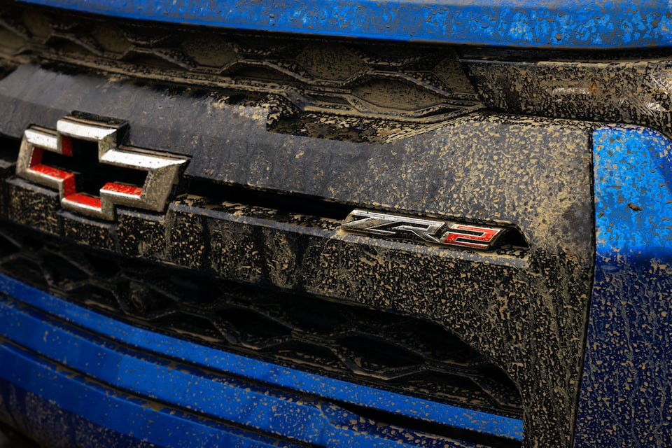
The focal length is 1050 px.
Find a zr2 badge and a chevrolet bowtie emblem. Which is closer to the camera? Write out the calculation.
Zr2 badge: at (422, 229), depth ≈ 115.0 cm
Chevrolet bowtie emblem: at (107, 155), depth ≈ 131.0 cm
Comparison: 115.0 < 131.0
Answer: zr2 badge
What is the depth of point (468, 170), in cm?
114.5
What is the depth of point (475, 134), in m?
1.16
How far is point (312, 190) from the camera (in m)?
1.20
